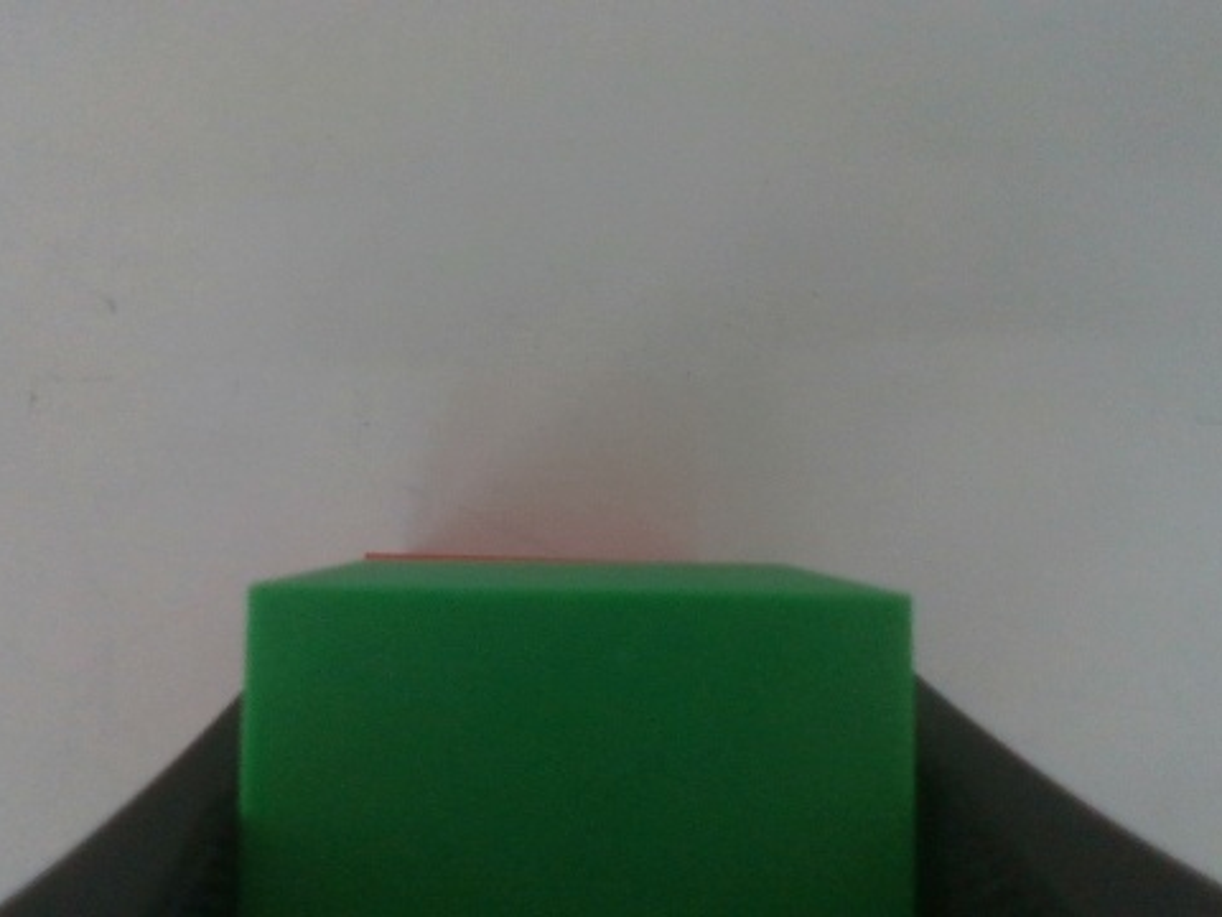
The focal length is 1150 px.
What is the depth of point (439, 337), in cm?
18.9
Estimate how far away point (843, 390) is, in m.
0.19
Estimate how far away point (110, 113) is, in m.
0.19
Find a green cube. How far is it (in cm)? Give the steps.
Position in the image: (558, 737)
Endpoints: (243, 738), (912, 738)
Size in pixels = 912 - 243 = 669 px
Real size ~ 5.3 cm
Depth = focal length * real size / size in pixels = 1150 * 5.3 / 669 = 9.1 cm
